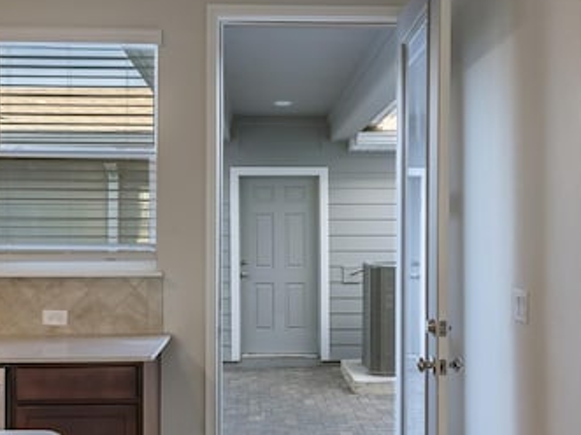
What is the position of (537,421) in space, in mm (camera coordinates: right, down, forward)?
(804, 667, 2054)

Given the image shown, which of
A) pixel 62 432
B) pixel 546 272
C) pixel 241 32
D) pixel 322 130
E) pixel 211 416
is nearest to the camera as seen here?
pixel 546 272

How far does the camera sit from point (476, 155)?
8.73 ft

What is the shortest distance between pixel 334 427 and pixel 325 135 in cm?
348

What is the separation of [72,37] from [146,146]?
627 mm

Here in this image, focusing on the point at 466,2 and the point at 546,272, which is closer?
the point at 546,272

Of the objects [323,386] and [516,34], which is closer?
[516,34]

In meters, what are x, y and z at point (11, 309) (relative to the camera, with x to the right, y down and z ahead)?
(-1.36, 0.45, 3.01)

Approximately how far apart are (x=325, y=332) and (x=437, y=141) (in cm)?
515

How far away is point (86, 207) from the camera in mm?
3125

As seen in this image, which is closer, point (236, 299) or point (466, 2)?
point (466, 2)

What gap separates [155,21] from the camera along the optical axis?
3096mm

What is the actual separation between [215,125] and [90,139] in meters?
0.65

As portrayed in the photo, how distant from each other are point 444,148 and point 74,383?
170cm

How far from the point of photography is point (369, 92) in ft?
15.6

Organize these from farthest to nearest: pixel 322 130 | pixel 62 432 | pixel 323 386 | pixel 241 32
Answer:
1. pixel 322 130
2. pixel 323 386
3. pixel 241 32
4. pixel 62 432

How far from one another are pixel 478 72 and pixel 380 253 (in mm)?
4665

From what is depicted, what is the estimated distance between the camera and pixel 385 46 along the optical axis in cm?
409

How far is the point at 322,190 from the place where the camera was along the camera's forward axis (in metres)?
7.17

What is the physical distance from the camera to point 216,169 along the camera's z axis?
3086 millimetres

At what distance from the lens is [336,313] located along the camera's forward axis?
7172mm

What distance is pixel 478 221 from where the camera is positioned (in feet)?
8.62

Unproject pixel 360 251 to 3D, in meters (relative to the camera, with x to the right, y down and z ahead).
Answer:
(0.79, 0.39, 7.18)
